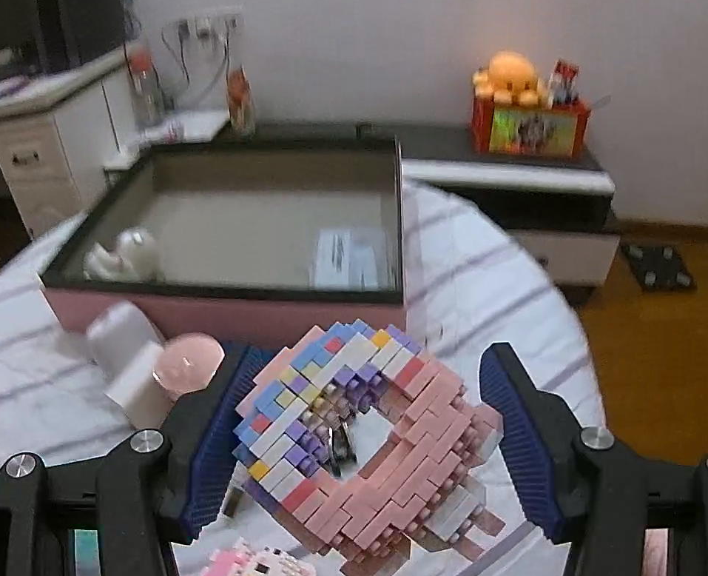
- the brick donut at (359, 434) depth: 26 cm
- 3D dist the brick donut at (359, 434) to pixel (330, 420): 18 cm
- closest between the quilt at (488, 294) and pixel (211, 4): the quilt at (488, 294)
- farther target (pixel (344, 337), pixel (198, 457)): pixel (344, 337)
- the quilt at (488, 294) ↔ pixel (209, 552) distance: 27 cm
